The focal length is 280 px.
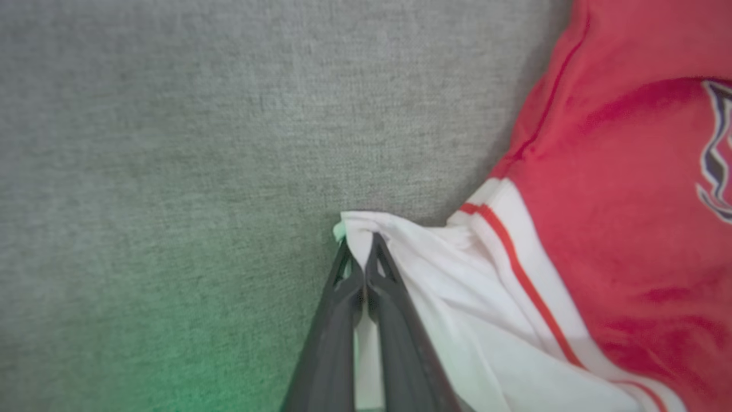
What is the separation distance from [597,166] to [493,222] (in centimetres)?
5.2

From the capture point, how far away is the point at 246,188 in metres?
0.081

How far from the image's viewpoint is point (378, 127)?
8.7 cm

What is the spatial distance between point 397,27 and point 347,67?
21 millimetres

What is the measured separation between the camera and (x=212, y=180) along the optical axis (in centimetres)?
7.9

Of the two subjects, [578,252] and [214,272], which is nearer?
[214,272]

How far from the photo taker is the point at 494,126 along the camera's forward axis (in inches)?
3.66

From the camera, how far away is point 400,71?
8.8 centimetres

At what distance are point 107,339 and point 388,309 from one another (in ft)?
0.262

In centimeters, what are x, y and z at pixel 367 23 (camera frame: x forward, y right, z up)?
(8.6, 0.1, 5.4)

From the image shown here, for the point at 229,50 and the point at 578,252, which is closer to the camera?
the point at 229,50

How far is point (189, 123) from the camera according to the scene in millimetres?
78

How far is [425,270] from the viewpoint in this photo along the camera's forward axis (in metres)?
0.093

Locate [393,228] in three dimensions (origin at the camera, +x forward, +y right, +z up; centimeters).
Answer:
(8.8, 0.9, -1.0)

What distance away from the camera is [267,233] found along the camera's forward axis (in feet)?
0.269

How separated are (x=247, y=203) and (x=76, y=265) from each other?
0.049m

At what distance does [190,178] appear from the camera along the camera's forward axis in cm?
7.8

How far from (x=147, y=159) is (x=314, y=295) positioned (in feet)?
0.200

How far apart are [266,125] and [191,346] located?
0.068 m

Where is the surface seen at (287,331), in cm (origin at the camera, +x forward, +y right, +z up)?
(8.4, -2.3, -4.0)
